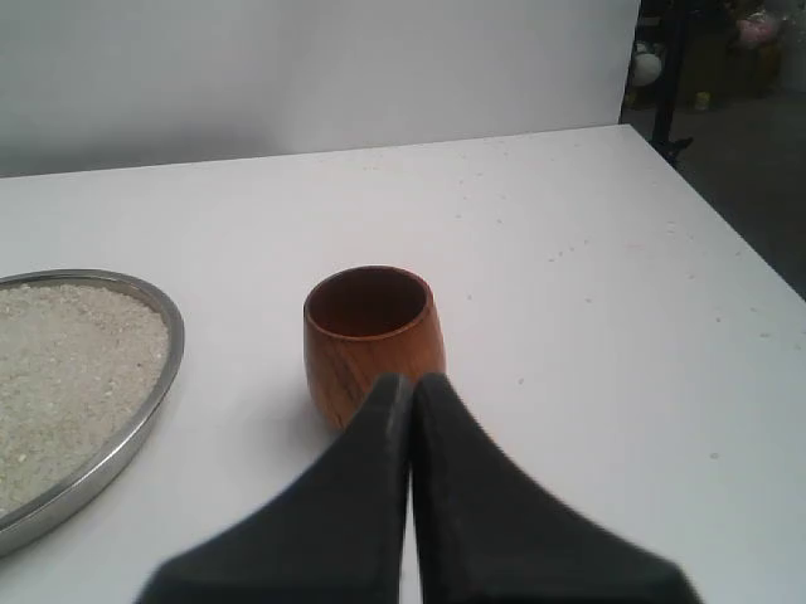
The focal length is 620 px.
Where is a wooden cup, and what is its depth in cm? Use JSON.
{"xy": [368, 340], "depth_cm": 29.1}
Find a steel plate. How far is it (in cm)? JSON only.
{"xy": [158, 378], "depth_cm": 35.4}
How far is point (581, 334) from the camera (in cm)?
40.2
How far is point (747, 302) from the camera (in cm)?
42.0
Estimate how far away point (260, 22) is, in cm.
63.2
